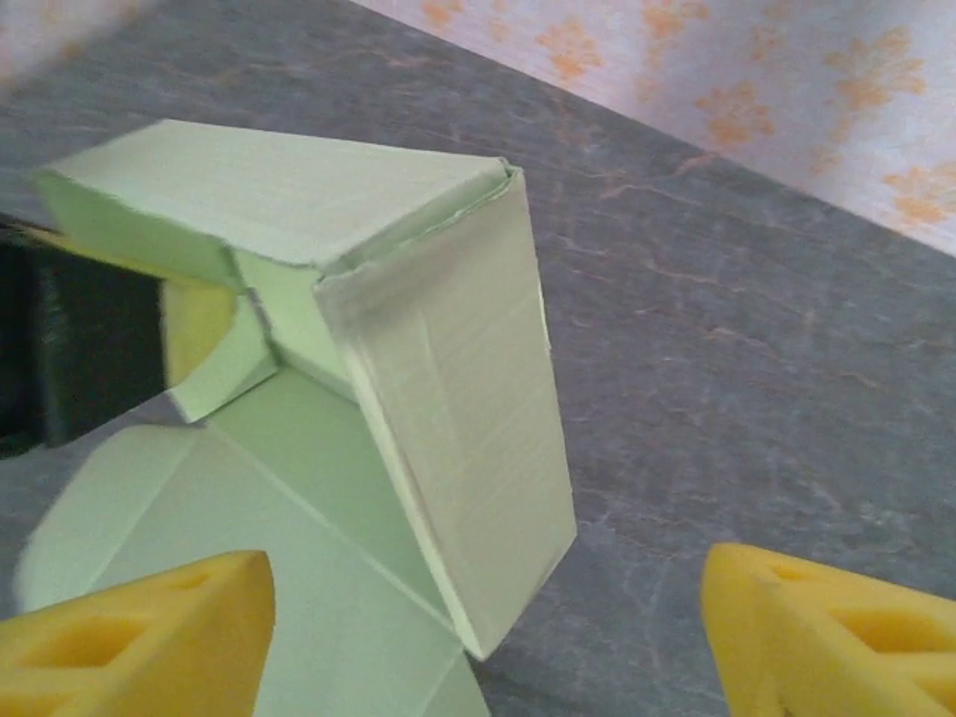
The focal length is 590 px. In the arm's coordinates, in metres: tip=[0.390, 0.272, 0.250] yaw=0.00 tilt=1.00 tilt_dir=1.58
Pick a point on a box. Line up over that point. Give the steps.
Box: pixel (448, 404)
Spot straight below the gripper: (490, 606)
Error right in the image ≈ -0.005 m
Error up in the image ≈ 0.026 m
Image right, in the arm's axes = (cos(yaw), sin(yaw)) = (cos(0.00), sin(0.00)) = (1.000, 0.000)
Image up, in the arm's axes = (-sin(yaw), cos(yaw)) = (0.000, 1.000)
Move = error right · image right + error up · image up = -0.005 · (1.000, 0.000) + 0.026 · (0.000, 1.000) = (-0.005, 0.026) m
Goal = tip + move = (0.390, 0.272) + (-0.005, 0.026) = (0.385, 0.298) m
Length of the move = √((-0.005)² + 0.026²) = 0.026 m
Lined up before moving (within 0.02 m)? 0.026 ≥ 0.02, so no
